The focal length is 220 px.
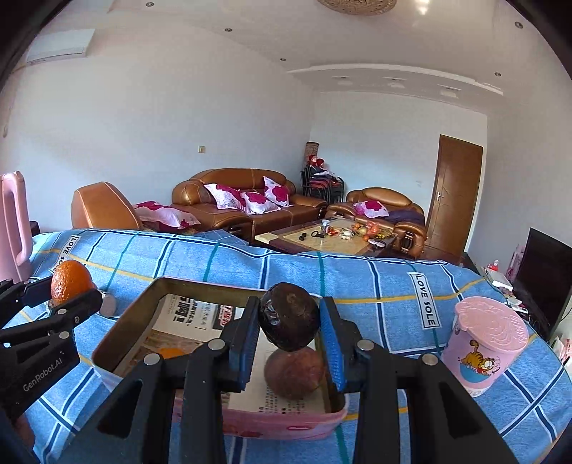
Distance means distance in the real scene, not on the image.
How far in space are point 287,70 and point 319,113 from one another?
4.014ft

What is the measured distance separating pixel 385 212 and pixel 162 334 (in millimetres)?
3352

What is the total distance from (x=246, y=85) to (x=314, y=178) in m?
1.998

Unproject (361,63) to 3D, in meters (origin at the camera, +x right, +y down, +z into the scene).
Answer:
(1.166, -2.909, 2.443)

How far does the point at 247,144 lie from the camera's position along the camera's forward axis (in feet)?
9.775

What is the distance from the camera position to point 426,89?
96.80 inches

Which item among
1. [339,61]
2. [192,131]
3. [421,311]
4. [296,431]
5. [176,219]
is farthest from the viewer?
[339,61]

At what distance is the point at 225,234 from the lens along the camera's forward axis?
1.482 meters

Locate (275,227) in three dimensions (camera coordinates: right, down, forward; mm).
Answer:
(-140, -206, 2467)

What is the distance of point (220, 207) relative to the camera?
6.765 ft

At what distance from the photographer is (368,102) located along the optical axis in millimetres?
3434

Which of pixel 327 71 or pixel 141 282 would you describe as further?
pixel 327 71

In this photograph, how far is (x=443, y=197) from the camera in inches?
125.07

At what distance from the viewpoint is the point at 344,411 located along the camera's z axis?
0.111 m

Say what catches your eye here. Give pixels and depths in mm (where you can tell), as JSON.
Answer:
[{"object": "tin", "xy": [118, 329], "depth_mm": 148}, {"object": "brown leather sofa", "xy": [243, 200], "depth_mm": 2383}, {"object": "brown wooden door", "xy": [454, 192], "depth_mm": 3036}, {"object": "cartoon cat", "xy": [477, 360]}, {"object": "dark fruit", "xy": [289, 316], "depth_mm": 106}, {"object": "cluttered coffee table", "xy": [332, 239], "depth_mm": 1643}]

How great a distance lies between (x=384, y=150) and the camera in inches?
139.21

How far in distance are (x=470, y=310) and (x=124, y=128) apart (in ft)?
8.576

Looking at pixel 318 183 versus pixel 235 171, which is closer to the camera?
pixel 235 171
